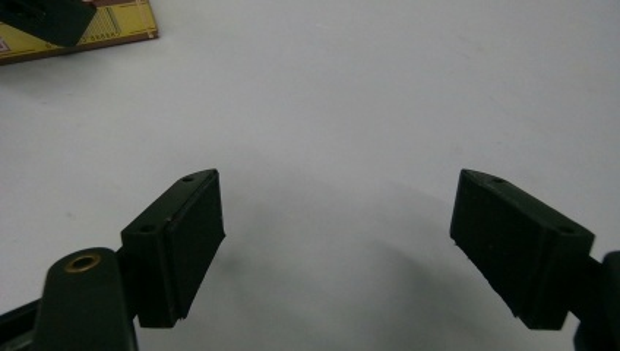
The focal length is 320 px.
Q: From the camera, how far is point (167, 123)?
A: The depth is 136mm.
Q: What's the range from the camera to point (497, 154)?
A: It's roughly 142mm from the lens.
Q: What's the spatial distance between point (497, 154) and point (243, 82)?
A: It comes to 123mm.
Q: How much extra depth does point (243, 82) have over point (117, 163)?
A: Estimated 31mm.
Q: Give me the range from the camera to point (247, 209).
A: The camera is 117mm from point (247, 209).
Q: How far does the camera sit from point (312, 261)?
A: About 108mm from the camera.
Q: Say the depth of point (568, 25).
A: Roughly 213mm.
